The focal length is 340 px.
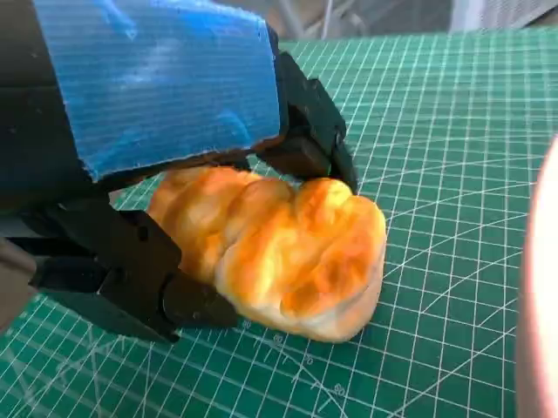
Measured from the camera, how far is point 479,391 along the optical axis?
109 mm

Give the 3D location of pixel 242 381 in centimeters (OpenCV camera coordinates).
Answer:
(-1.3, 6.5, 13.0)

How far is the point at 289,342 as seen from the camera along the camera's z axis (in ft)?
0.44

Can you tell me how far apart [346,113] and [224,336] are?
150mm

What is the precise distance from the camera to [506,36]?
22.4cm

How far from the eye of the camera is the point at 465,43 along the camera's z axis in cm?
23.1

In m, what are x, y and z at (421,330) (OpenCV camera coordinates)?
(0.053, 0.044, 0.124)

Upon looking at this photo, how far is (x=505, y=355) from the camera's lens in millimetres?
113

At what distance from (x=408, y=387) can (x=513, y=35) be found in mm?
235

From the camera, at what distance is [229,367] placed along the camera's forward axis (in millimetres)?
135

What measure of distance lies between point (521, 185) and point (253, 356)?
13.9 cm

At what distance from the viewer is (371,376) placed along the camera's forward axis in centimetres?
12.0

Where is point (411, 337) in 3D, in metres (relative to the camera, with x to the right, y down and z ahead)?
(0.049, 0.046, 0.124)

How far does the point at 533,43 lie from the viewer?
21.2 centimetres

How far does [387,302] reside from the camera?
0.14 meters
